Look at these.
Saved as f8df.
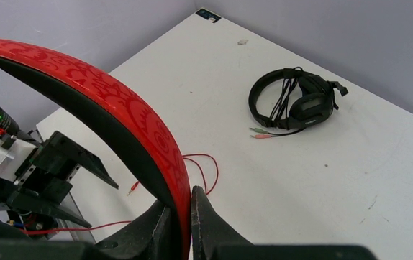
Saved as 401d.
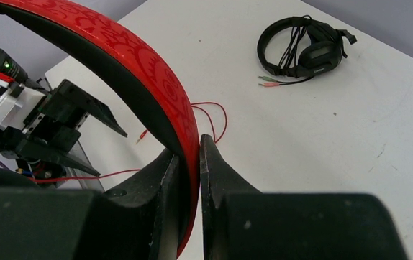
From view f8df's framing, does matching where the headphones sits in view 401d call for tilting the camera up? no
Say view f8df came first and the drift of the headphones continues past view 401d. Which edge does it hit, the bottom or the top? the top
